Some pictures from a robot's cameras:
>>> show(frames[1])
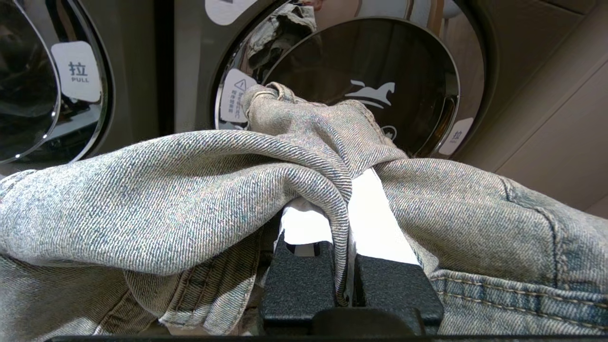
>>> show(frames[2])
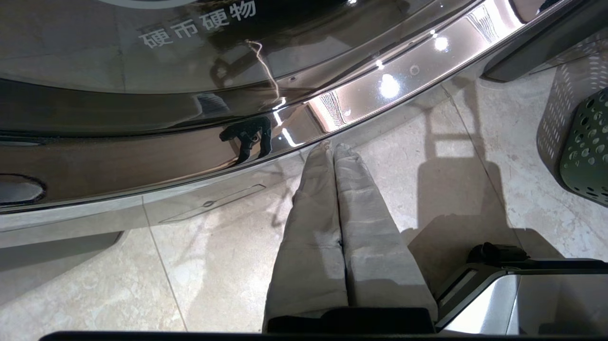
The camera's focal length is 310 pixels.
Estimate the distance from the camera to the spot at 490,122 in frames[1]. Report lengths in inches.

around 25.6 inches

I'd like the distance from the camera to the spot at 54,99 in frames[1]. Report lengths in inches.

around 19.6 inches

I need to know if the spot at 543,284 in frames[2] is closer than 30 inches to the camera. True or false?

true

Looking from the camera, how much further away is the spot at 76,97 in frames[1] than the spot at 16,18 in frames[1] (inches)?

around 3.3 inches

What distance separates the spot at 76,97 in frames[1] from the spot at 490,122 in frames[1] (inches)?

around 30.6 inches

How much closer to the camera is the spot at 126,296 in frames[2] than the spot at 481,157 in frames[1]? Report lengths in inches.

4.6 inches

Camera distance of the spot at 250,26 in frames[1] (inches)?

around 17.3 inches

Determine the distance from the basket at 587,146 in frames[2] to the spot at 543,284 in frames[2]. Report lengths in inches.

around 14.2 inches

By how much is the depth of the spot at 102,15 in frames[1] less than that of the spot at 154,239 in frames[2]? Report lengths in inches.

7.7 inches

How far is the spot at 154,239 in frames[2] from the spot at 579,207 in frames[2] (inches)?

around 33.9 inches

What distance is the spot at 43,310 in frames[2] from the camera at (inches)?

around 23.9 inches

